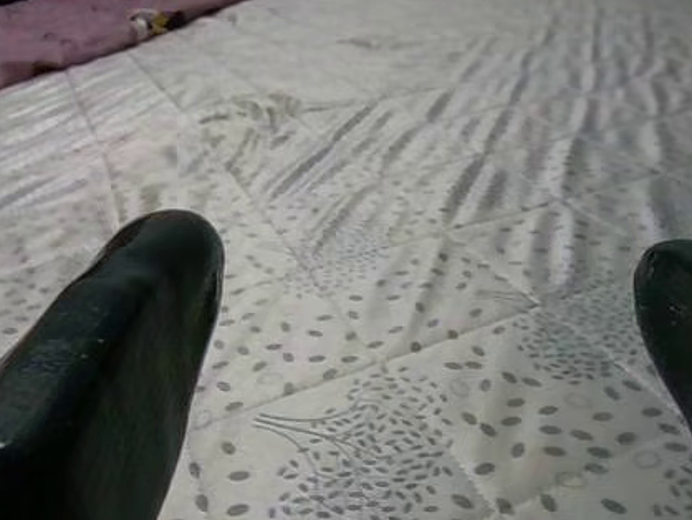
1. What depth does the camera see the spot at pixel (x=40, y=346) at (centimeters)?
7 cm from the camera.
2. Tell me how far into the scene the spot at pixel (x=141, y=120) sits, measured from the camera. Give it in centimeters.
About 74 cm from the camera.
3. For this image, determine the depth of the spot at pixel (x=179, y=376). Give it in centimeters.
Somewhere near 9 cm.
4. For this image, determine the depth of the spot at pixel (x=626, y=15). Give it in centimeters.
It's roughly 98 cm from the lens.
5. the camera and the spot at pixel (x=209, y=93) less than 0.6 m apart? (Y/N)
N.
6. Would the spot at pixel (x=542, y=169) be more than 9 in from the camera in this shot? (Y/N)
Y.
